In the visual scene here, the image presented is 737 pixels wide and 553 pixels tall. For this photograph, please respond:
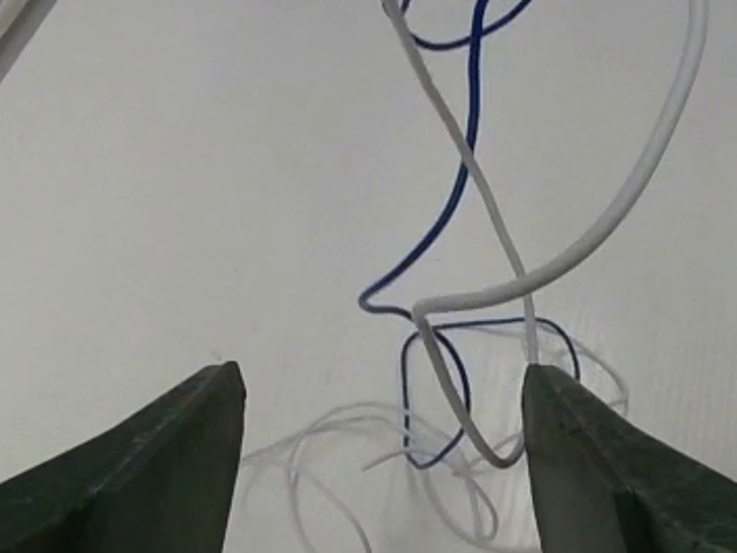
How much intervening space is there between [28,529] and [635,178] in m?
0.322

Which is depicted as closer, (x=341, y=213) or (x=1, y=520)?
(x=1, y=520)

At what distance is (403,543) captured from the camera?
29.1 cm

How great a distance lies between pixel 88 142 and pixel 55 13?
119mm

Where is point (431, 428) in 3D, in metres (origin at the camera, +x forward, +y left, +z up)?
(0.314, -0.024, -0.059)

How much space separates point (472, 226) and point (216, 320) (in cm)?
12.0

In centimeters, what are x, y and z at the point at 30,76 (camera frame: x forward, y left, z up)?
(47.5, 19.2, 11.4)

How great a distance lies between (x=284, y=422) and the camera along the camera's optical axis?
32.7 centimetres

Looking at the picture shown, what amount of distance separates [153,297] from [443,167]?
0.477 ft

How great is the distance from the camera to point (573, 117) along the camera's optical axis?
0.387 m

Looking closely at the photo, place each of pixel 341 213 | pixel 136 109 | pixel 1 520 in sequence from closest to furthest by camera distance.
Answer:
pixel 1 520, pixel 341 213, pixel 136 109

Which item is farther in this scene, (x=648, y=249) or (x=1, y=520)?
(x=648, y=249)

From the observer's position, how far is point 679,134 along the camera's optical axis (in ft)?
1.214

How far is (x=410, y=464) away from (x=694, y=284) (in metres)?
0.137

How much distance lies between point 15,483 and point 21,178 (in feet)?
1.217

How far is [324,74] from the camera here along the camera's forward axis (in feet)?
1.422

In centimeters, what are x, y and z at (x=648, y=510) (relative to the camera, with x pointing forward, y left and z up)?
(7.7, -2.7, -2.3)

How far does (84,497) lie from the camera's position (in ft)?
0.283

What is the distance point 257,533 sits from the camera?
0.304 meters

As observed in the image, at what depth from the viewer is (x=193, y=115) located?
43.3cm

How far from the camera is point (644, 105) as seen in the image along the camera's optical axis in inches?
15.09

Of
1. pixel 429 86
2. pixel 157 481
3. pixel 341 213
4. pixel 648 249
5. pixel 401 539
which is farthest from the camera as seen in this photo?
pixel 429 86

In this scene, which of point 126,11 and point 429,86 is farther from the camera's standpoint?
point 126,11
